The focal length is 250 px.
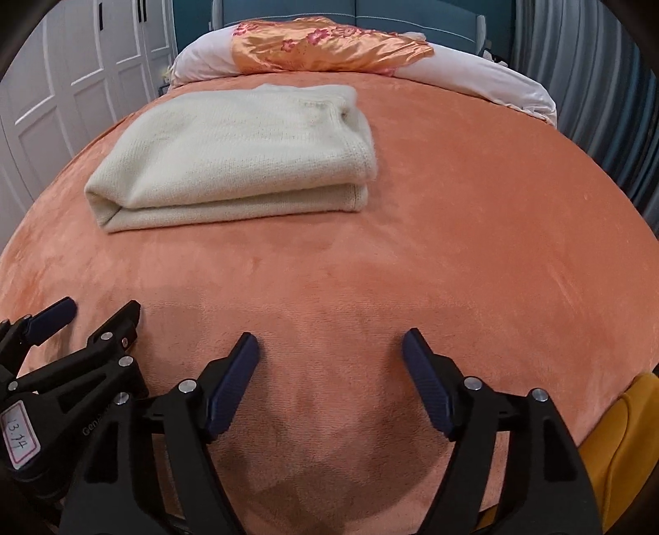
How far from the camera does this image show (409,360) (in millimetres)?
100

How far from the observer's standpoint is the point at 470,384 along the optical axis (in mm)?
70

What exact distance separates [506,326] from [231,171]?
0.19 metres

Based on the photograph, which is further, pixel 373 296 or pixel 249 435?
pixel 373 296

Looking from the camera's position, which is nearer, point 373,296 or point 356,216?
point 373,296

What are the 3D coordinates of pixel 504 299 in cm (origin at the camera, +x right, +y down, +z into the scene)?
(10.8, 1.9, 12.9)

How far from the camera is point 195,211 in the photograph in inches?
6.18

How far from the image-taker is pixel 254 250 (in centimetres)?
14.8

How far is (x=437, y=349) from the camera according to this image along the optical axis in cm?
11.2

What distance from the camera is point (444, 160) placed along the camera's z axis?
24.0 cm

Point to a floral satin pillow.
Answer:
[330,45]

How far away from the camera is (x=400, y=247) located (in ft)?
0.50

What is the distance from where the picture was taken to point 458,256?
150mm

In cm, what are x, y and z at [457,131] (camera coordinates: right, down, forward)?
(19.9, -21.4, 31.7)

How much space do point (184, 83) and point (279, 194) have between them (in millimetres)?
1090

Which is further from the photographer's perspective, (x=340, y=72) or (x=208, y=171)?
(x=340, y=72)

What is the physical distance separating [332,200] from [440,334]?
4.22 inches

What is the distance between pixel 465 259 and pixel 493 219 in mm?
67
